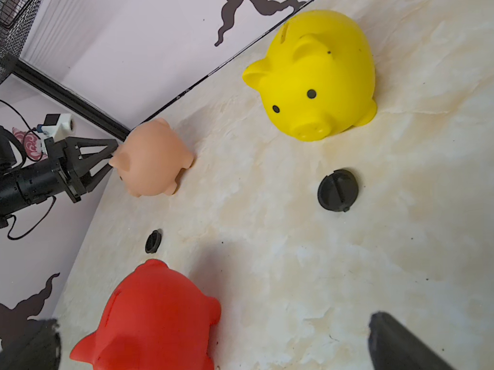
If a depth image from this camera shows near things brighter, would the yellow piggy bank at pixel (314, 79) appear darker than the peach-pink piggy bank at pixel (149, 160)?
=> No.
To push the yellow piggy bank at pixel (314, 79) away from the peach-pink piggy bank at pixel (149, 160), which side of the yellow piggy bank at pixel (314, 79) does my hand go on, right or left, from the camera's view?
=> Left.
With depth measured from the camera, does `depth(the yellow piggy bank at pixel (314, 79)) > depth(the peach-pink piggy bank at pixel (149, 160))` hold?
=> No.
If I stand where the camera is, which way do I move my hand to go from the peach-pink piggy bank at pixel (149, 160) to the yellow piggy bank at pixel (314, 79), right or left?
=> Right.
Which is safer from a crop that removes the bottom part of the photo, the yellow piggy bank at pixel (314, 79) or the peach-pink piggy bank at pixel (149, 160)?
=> The yellow piggy bank.
